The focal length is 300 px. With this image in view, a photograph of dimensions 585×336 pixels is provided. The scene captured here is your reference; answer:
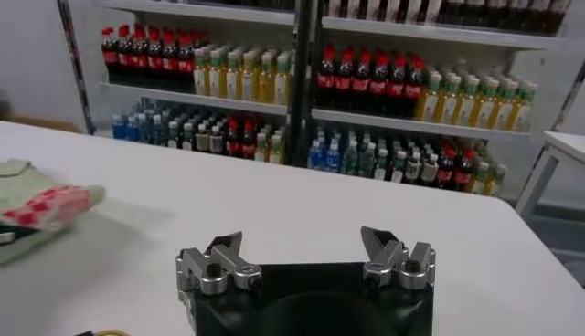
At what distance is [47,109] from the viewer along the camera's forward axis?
2190 mm

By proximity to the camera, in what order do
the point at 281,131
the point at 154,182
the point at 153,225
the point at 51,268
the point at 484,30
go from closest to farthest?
1. the point at 51,268
2. the point at 153,225
3. the point at 154,182
4. the point at 484,30
5. the point at 281,131

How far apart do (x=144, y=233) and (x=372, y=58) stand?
51.29 inches

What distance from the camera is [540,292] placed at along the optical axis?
382 millimetres

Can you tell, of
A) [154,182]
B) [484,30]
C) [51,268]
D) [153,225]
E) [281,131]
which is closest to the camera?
[51,268]

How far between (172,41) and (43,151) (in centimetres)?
87.3

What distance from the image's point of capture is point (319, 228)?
0.458 metres

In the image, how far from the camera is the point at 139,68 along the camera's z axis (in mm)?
1337

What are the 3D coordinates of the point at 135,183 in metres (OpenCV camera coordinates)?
(-0.281, 0.024, 0.523)

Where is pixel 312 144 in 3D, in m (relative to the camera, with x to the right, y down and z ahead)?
(0.076, -0.114, 1.380)

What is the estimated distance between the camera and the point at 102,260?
0.369 m

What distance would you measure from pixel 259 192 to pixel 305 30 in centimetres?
79.6

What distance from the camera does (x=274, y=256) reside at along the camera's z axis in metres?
0.400

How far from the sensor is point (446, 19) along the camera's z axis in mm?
1137

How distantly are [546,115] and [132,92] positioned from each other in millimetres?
1732

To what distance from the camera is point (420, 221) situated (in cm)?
49.3

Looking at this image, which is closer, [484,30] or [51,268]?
[51,268]

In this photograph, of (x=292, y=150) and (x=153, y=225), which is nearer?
(x=153, y=225)

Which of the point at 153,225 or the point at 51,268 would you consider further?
the point at 153,225

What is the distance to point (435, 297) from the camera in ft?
1.186

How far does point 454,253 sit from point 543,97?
110.6 centimetres

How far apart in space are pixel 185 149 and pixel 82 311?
122.1 cm

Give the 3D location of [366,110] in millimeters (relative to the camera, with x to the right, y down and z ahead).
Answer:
(306, -255, 1284)
